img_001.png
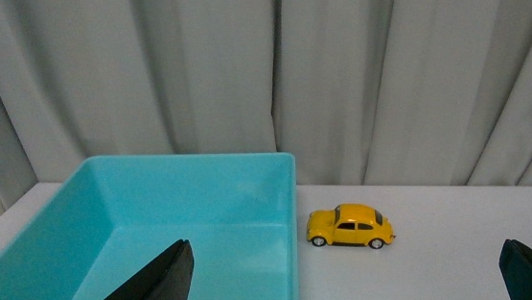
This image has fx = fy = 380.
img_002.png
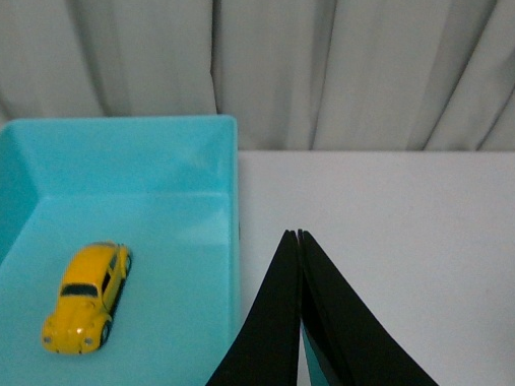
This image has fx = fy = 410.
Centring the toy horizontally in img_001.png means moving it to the left.
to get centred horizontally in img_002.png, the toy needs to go right.
